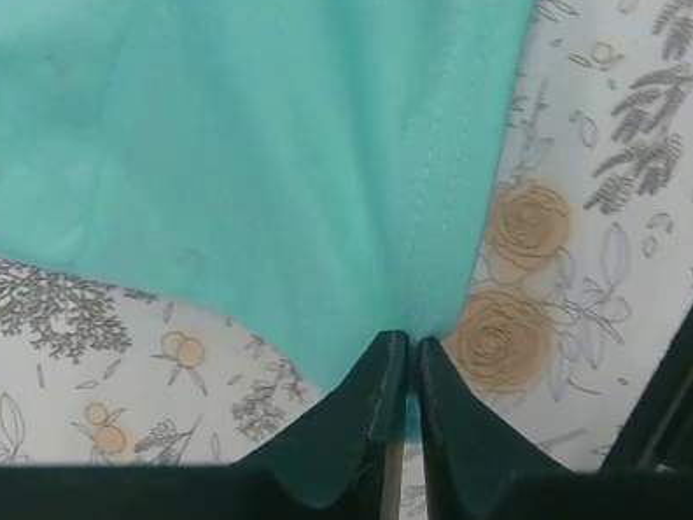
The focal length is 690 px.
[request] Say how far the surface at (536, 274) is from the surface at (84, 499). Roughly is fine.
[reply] 0.20 metres
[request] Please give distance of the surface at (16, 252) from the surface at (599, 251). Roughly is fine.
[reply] 0.19 metres
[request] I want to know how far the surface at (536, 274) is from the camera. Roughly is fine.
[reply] 0.22 metres
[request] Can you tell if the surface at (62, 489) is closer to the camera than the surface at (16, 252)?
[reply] yes
